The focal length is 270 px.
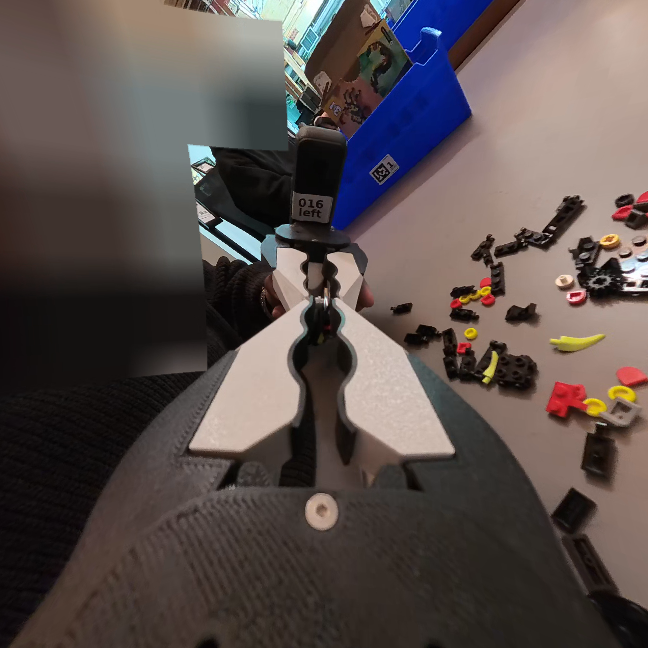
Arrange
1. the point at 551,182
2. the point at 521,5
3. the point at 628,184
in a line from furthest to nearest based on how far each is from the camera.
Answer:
the point at 521,5
the point at 551,182
the point at 628,184

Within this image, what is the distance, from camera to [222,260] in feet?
1.51

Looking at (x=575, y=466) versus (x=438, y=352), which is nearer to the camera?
(x=575, y=466)

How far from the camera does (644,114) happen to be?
0.608 ft

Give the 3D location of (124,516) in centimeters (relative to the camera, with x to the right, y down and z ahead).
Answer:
(-3.8, 3.7, 5.2)

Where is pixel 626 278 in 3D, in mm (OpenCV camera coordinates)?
(154, -23, 138)

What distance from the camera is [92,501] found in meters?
0.16

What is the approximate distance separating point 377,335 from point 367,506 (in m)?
0.06

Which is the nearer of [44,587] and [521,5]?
[44,587]

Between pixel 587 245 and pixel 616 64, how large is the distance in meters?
0.20

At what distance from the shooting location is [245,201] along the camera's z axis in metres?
1.04

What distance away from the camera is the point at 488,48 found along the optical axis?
47.5 cm

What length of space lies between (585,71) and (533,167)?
11.6cm

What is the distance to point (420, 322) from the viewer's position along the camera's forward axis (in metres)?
0.24

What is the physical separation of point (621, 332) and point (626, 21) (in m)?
0.33

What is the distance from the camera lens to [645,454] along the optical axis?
106 mm

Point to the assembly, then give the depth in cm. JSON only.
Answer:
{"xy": [321, 333], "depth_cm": 16.2}

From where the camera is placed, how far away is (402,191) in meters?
0.42
